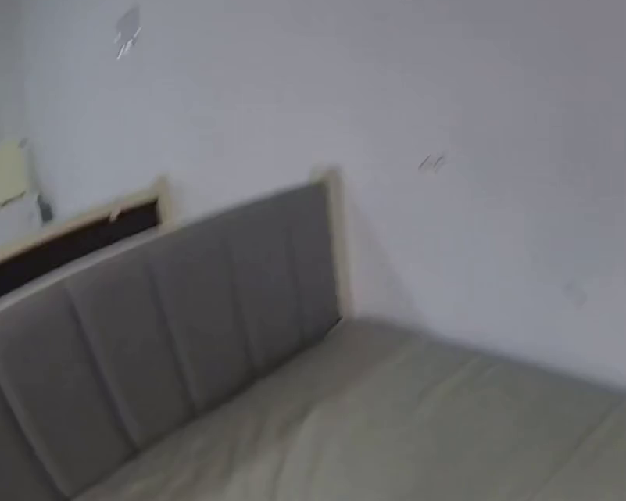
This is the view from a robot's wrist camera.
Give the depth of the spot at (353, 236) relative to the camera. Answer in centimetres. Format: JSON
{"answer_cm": 112.1}
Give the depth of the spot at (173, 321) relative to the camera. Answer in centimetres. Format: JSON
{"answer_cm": 81.0}
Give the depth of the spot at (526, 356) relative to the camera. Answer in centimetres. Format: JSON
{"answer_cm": 84.5}
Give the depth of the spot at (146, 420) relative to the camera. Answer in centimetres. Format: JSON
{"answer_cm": 77.9}
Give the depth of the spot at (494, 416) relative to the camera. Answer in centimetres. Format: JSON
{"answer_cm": 68.9}
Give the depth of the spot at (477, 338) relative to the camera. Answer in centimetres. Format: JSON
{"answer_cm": 92.7}
